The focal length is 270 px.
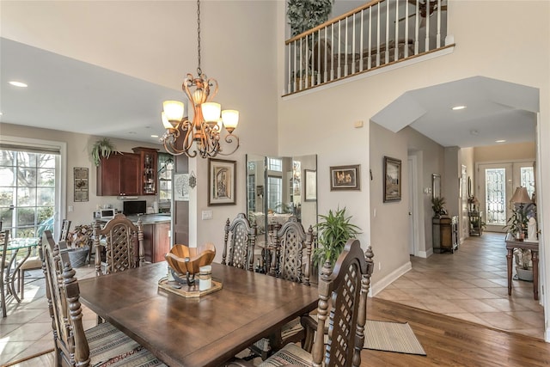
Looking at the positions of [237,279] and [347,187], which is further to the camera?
[347,187]

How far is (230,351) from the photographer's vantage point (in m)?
1.24

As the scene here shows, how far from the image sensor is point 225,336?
1.34 metres

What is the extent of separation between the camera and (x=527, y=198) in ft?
13.9

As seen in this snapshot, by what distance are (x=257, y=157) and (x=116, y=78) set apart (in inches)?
82.2

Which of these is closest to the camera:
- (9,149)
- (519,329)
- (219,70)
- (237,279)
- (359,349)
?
(359,349)

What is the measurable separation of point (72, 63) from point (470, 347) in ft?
15.0

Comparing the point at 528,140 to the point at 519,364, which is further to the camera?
the point at 528,140

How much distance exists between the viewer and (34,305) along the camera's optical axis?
351 centimetres

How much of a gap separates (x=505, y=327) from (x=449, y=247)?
3.73 meters

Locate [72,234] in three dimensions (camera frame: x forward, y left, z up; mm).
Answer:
(5301, 3914, -981)

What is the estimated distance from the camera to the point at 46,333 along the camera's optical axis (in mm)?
2836

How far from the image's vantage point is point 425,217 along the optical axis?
6.08 m

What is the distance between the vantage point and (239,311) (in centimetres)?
160

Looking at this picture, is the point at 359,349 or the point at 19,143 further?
the point at 19,143

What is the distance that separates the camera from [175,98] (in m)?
3.54

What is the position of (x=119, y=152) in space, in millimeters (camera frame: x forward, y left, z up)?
(6262, 3563, 707)

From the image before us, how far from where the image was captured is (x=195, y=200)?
355 centimetres

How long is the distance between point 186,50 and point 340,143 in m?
2.42

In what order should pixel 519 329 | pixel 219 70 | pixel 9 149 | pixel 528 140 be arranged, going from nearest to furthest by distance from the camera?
1. pixel 519 329
2. pixel 219 70
3. pixel 9 149
4. pixel 528 140

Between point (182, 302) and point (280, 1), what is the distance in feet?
16.9

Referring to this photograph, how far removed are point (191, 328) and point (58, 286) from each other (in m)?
0.70

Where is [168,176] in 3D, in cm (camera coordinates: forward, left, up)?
(741, 289, 19)
